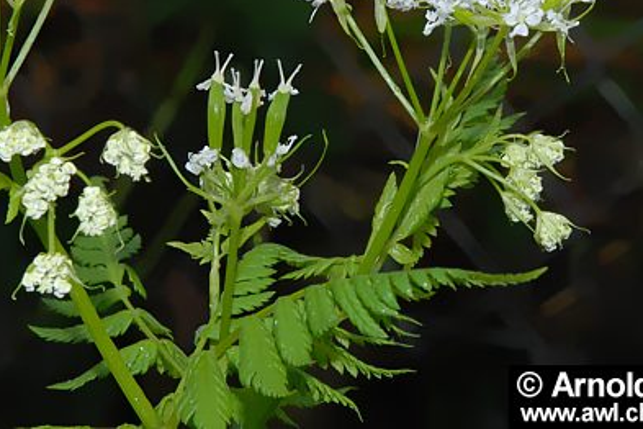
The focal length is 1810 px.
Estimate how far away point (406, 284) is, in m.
0.251
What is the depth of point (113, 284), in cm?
30.6
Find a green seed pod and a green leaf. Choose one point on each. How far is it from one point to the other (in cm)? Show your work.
Green seed pod: pixel (216, 102), depth ≈ 25.8 cm
Green leaf: pixel (130, 357), depth ≈ 29.2 cm
Offset in the image plane ≈ 4.3 cm
Depth offset = 29.2 − 25.8 = 3.4 cm
Straight-line distance = √(offset in the image plane² + depth offset²) = √(4.3² + 3.4²) = 5.5 cm
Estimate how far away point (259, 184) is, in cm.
25.9
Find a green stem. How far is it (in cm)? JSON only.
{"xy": [396, 208], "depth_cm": 26.9}
